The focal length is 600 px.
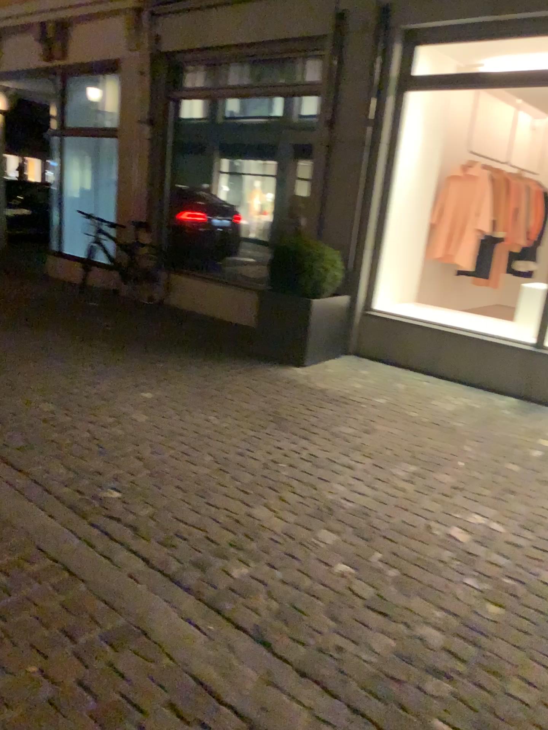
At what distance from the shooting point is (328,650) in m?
1.94

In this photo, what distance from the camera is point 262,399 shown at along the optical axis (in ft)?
13.9

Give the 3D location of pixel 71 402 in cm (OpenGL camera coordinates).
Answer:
(-129, -29, -386)

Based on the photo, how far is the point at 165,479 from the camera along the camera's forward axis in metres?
2.99

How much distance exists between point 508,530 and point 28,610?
2024 millimetres

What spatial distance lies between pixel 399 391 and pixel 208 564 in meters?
2.72

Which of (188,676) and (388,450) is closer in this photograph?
(188,676)

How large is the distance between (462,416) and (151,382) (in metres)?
2.23

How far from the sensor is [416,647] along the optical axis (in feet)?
6.49

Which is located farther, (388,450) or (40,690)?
(388,450)

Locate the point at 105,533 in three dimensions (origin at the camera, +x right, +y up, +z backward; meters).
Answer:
(-0.69, -0.73, -2.50)

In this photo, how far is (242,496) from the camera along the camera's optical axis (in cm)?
288

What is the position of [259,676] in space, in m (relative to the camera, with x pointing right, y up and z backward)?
(-0.04, -0.96, -1.82)

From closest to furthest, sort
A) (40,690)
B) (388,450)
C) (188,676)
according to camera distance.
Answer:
(40,690) → (188,676) → (388,450)

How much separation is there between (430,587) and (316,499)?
0.75 metres

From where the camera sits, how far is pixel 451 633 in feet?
6.75

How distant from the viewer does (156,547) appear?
2428mm

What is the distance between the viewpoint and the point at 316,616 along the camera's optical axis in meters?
2.10

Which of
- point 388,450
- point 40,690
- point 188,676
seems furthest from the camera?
point 388,450

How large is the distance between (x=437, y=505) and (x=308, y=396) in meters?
1.59

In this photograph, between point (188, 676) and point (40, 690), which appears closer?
point (40, 690)

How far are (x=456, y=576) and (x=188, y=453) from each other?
60.8 inches

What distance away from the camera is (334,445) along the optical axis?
11.7 ft
